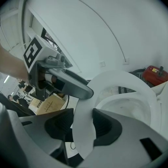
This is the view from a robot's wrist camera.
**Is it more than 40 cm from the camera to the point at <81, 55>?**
Yes

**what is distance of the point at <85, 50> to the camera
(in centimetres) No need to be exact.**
Its depth is about 66 cm.

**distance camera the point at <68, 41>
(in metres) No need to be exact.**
Depth: 0.65 m.

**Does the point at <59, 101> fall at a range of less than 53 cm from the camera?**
No

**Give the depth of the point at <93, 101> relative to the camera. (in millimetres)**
101 mm or so.

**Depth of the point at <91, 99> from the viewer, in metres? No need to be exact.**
Its depth is about 0.10 m.

